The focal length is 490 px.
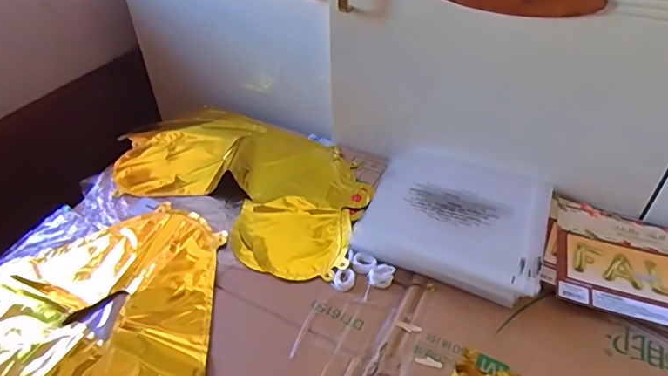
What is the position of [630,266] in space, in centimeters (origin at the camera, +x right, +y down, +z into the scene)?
(35.6, 9.4, 59.2)

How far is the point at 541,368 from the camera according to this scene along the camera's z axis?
514mm

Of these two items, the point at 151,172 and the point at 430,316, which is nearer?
the point at 430,316

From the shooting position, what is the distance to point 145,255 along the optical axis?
24.39 inches

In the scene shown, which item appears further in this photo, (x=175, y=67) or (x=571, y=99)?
(x=175, y=67)

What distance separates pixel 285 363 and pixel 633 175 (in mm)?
503

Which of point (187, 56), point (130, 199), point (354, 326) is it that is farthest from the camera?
point (187, 56)

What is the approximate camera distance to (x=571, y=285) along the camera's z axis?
570 mm

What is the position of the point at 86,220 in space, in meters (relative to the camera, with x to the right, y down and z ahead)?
(-0.343, 0.045, 0.670)

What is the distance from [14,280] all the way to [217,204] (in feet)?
0.85

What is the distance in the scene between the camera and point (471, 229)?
0.62 metres

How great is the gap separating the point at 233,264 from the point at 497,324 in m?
0.32

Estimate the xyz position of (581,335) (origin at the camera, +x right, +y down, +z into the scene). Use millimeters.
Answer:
(271, 161, 540)

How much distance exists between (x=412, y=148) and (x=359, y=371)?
35.8 centimetres

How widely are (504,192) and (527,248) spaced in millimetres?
104

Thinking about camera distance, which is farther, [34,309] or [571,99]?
[571,99]

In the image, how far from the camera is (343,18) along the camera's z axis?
67.1cm

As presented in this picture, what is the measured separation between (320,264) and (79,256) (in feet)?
1.03

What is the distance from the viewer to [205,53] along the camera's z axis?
101.9 centimetres

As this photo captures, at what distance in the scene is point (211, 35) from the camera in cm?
99.9

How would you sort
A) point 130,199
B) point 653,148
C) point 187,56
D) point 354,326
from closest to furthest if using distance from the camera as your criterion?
point 354,326, point 653,148, point 130,199, point 187,56

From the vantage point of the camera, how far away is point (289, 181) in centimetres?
71.5

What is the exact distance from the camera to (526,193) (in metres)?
0.67
